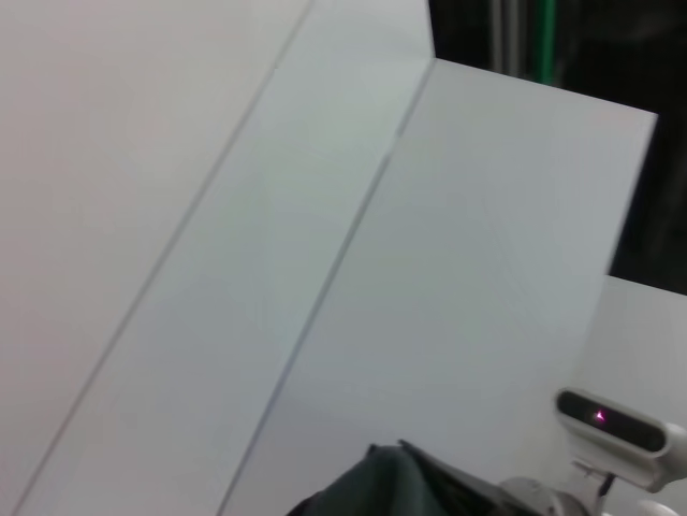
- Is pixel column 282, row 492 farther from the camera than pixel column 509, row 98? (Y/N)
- N
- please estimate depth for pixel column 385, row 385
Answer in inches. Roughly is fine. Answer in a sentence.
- Its depth is about 36 inches.
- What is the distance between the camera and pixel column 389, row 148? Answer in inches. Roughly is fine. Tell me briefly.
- 42 inches, roughly.
